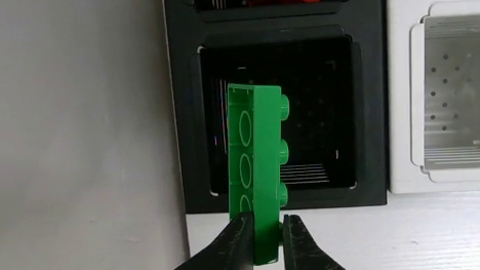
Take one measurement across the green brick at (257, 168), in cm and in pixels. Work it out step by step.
Physical span ≈ 6.2 cm
Opposite edges: (257, 85), (257, 265)
Span in pixels = 265 - 85 = 180 px
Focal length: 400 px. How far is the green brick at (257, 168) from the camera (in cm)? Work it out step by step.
Depth = focal length × physical span / span in pixels = 400 × 6.2 / 180 = 13.8 cm
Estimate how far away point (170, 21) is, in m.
0.20
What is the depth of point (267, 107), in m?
0.13
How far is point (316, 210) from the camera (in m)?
0.34
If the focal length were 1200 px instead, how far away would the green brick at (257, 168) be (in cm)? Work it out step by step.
Depth = focal length × physical span / span in pixels = 1200 × 6.2 / 180 = 41.3 cm
